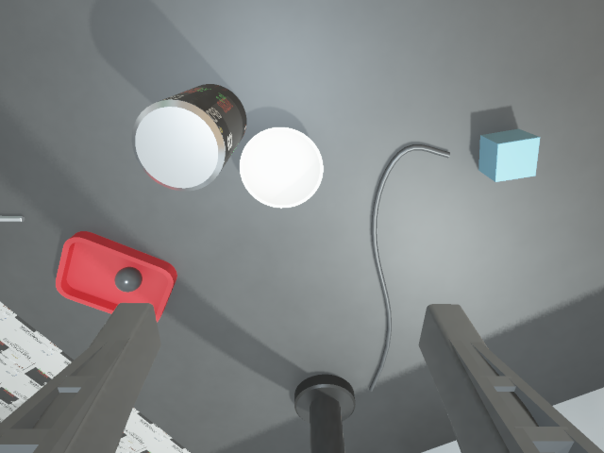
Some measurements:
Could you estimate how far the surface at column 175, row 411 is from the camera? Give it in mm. About 562 mm from the camera.
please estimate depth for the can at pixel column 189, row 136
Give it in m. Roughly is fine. Roughly 0.25 m.
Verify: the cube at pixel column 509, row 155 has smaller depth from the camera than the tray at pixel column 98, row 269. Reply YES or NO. YES
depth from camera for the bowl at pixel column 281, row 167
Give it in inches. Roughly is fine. 15 in, roughly.
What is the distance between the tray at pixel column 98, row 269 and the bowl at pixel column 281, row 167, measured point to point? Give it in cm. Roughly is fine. Just about 26 cm.
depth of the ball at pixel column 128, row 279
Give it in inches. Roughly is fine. Looks like 16 in.
